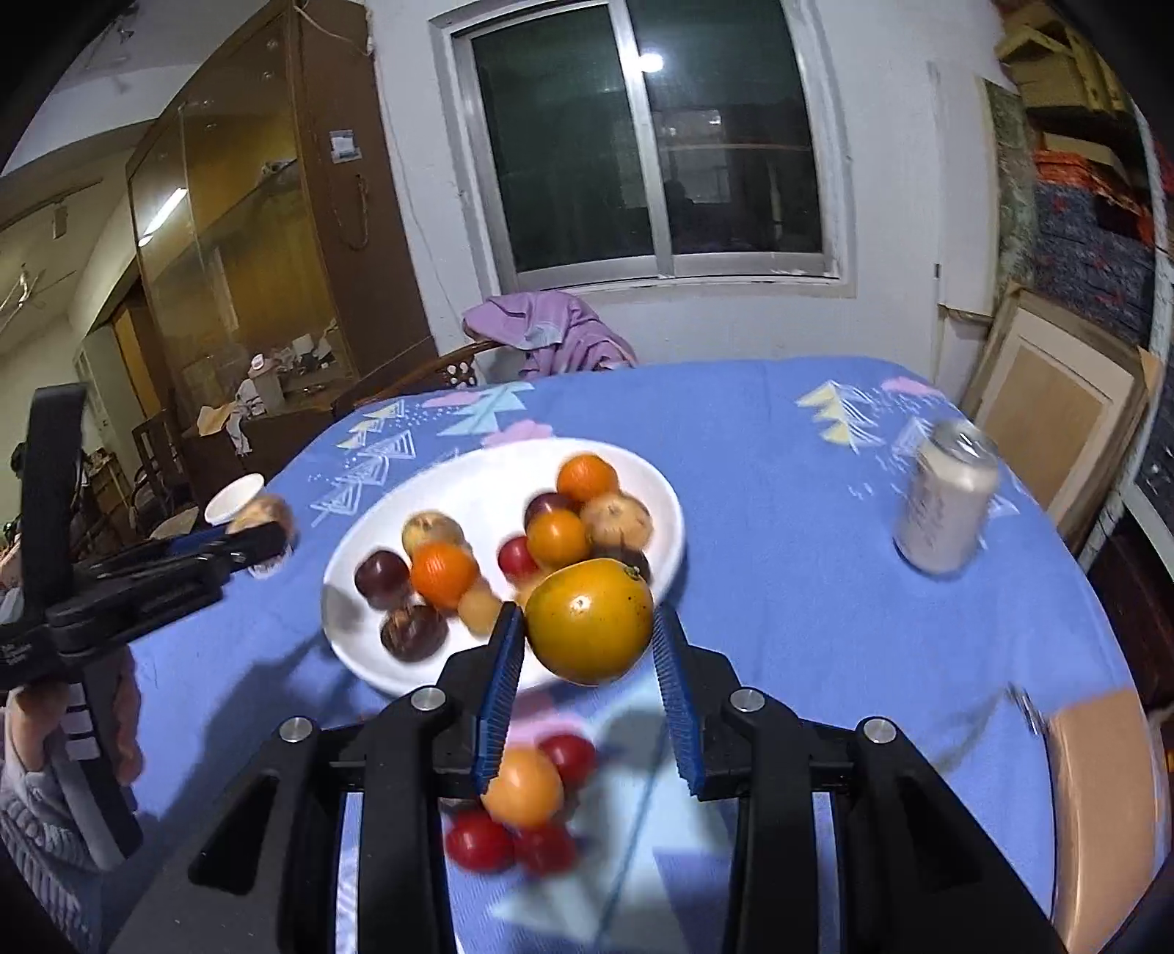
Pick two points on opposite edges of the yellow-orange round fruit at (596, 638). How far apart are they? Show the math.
Real span ≈ 3.4 cm
Edge pixels: (572, 566), (611, 680)
Apparent span = √((611 - 572)² + (680 - 566)²) = 120 px
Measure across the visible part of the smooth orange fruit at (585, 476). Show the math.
Real span ≈ 4.2 cm
Edge pixels: (556, 489), (612, 466)
Apparent span = √((612 - 556)² + (489 - 466)²) = 61 px
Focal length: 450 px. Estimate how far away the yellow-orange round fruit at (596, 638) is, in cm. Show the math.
Distance from the camera = focal length · real span / apparent span = 450 · 3.4 / 120 = 12.8 cm
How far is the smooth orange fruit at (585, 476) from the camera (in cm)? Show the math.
Distance from the camera = focal length · real span / apparent span = 450 · 4.2 / 61 = 31.0 cm
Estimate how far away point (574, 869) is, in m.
0.151
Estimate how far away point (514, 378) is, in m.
1.425
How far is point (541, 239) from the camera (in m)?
1.345
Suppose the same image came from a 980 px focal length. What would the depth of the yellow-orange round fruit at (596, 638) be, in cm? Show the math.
Distance from the camera = focal length · real span / apparent span = 980 · 3.4 / 120 = 27.8 cm
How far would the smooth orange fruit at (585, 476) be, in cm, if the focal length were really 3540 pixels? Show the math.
Distance from the camera = focal length · real span / apparent span = 3540 · 4.2 / 61 = 243.7 cm
